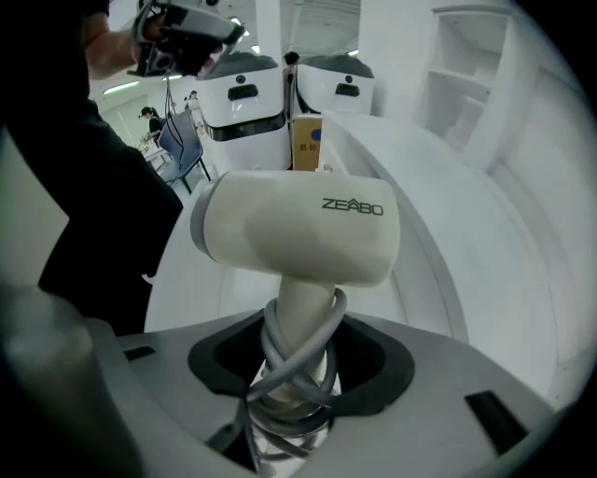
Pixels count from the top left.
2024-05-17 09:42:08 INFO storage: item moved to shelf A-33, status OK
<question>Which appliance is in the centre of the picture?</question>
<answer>A hair dryer</answer>
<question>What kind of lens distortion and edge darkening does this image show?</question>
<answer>It has a wide, fisheye-like distortion with dark corners.</answer>
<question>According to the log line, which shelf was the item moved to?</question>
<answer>The item was moved to shelf A-33.</answer>
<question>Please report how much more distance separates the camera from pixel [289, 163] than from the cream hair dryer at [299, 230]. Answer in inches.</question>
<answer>33.4</answer>
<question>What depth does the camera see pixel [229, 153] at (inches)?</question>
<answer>29.3</answer>
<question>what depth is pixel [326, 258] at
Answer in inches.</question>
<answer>2.8</answer>
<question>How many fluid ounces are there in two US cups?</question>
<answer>Two US cups hold 16 US fluid ounces.</answer>
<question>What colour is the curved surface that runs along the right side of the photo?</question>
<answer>White</answer>
